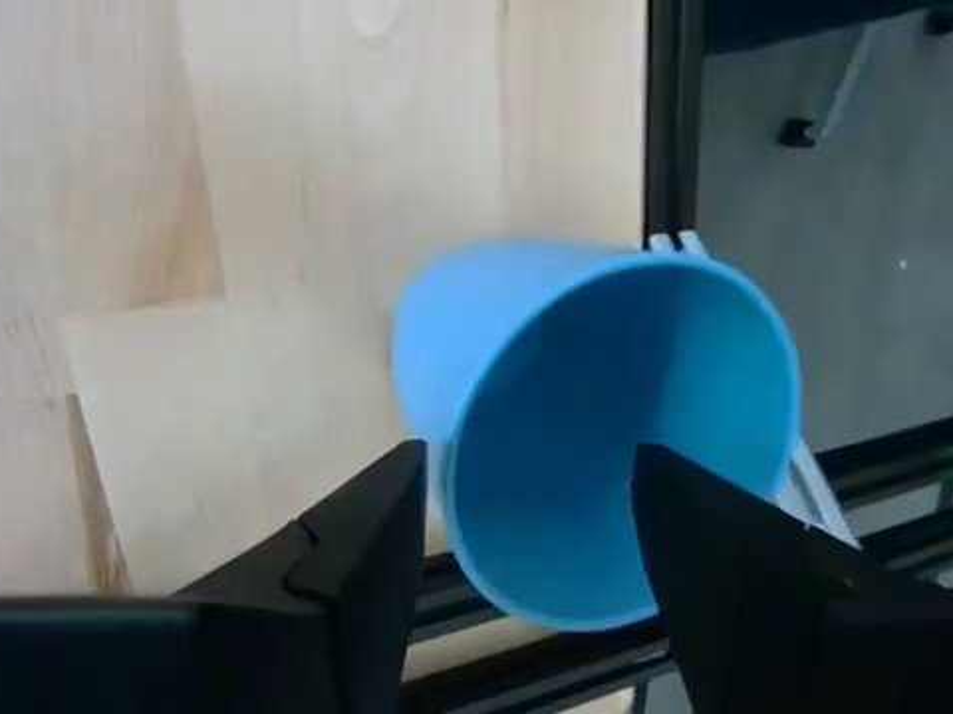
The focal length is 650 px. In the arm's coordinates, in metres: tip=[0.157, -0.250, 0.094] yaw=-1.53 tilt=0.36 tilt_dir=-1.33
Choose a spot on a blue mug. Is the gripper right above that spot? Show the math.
Blue mug: at (608, 447)
Spot straight below the gripper: (405, 340)
Offset right in the picture ≈ 0.038 m
Offset up in the picture ≈ -0.018 m
Picture right, in the arm's axes = (cos(yaw), sin(yaw)) = (cos(-1.53), sin(-1.53)) = (0.041, -0.999)
Picture up, in the arm's axes = (-sin(yaw), cos(yaw)) = (0.999, 0.041)
Move = offset right * picture right + offset up * picture up = 0.038 * (0.041, -0.999) + (-0.018) * (0.999, 0.041) = (-0.016, -0.039) m
New position = tip + move = (0.157, -0.250) + (-0.016, -0.039) = (0.141, -0.289) m
Length of the move = sqrt((-0.016)^2 + (-0.039)^2) = 0.042 m
Lined up (within 0.02 m)? 0.042 >= 0.02, so no
